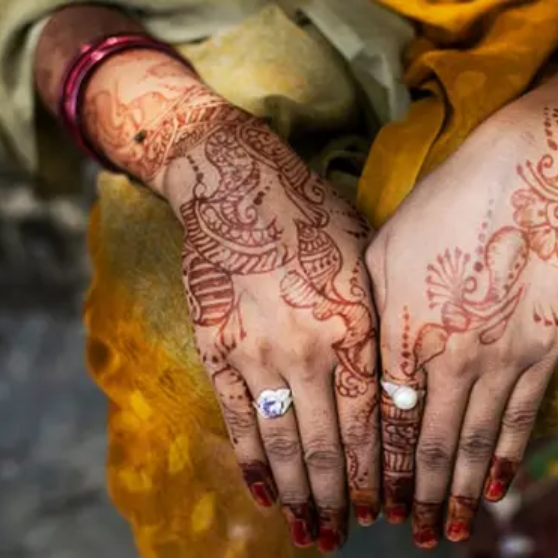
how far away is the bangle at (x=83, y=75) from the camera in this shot Maybe 723 millimeters.
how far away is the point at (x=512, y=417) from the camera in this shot Maybe 663 millimeters.
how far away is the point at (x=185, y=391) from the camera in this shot Maybe 688 millimeters.
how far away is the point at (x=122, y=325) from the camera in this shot Maybe 696 millimeters.
